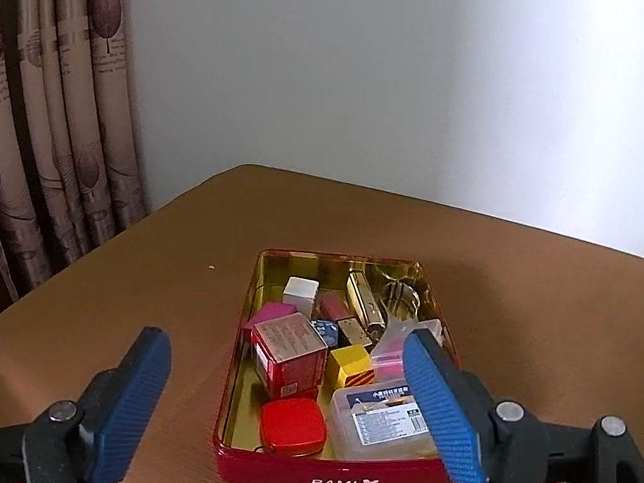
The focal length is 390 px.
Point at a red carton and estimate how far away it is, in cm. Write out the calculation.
Pixel: (290, 352)
Endpoints: (256, 365), (326, 346)
Span in pixels = sqrt((326 - 256)**2 + (365 - 346)**2) = 73 px
Actual span ~ 5.7 cm
Depth = focal length * actual span / span in pixels = 390 * 5.7 / 73 = 30.5 cm
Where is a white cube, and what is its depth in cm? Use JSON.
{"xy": [300, 291], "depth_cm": 39.3}
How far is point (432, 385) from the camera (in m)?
0.092
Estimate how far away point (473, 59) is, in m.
0.580
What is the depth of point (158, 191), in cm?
101.8
